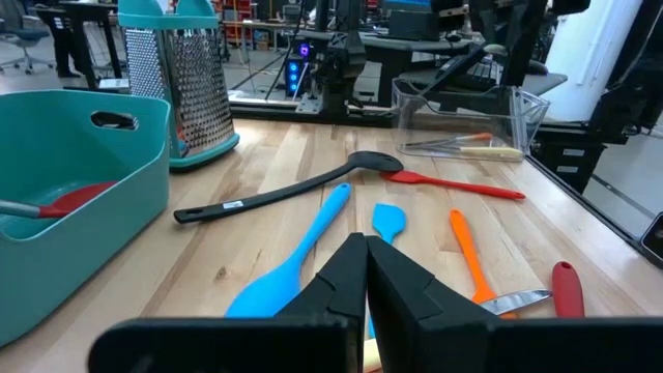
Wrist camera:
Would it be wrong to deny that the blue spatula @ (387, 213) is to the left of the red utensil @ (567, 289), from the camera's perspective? yes
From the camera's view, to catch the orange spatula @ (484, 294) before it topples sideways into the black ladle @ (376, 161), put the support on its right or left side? left
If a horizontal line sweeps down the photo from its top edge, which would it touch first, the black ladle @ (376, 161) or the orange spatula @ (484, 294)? the black ladle
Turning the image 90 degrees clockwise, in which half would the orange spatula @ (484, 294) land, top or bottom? bottom
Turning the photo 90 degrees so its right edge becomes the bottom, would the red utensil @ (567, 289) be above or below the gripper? below
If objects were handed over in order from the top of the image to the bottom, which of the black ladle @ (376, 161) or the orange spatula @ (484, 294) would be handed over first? the black ladle
